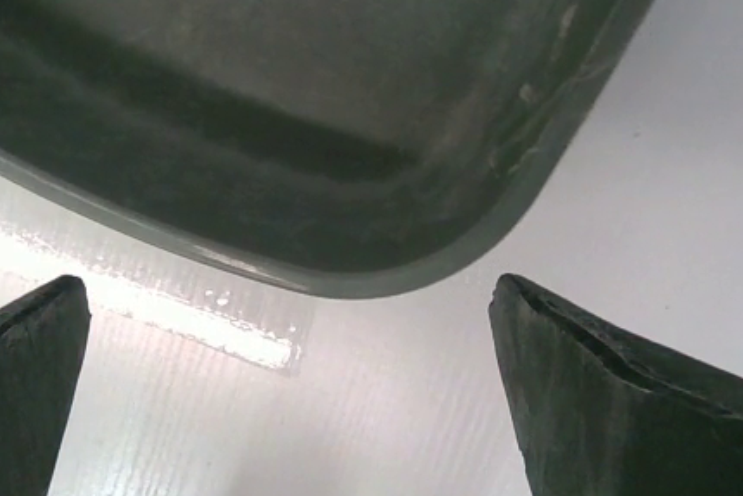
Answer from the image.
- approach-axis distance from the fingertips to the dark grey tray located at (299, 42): 12.0 cm.
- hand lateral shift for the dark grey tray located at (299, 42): 0.4 cm right.
